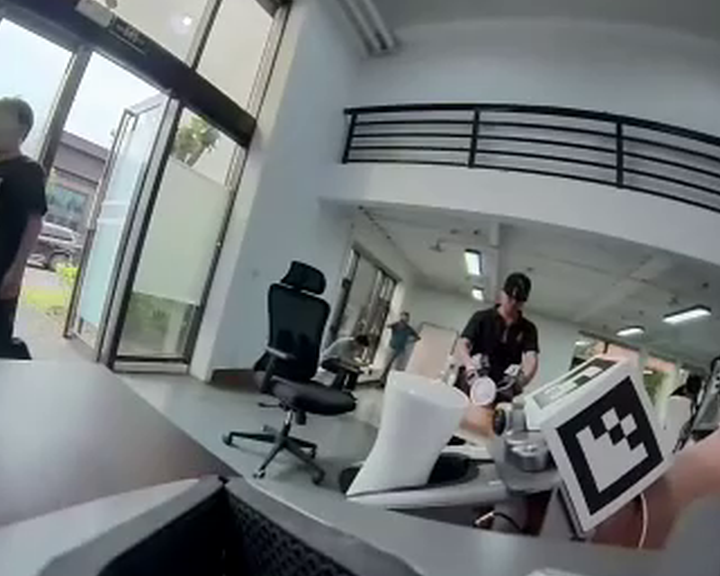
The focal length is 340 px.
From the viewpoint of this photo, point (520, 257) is 5.1 m away.
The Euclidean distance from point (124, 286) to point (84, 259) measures 0.5 m.
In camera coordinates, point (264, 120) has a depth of 3.2 m.
